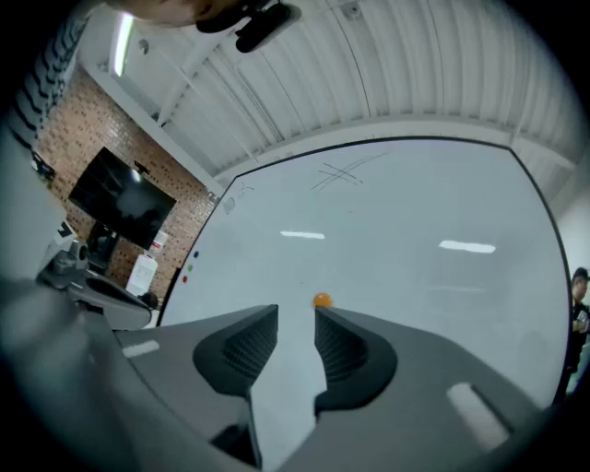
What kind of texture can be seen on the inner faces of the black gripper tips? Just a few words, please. Fine raised ridges
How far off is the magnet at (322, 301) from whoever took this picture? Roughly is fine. 0.2 m.
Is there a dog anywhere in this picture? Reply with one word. No
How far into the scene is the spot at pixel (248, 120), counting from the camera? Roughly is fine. 1.5 m.
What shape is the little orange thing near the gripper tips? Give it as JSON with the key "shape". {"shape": "round"}
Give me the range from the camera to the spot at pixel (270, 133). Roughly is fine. 1.6 m.
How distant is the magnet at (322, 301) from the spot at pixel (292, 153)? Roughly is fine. 1.8 m.
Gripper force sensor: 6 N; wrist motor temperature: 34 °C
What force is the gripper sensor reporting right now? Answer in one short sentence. The gripper force sensor reads 6 N.
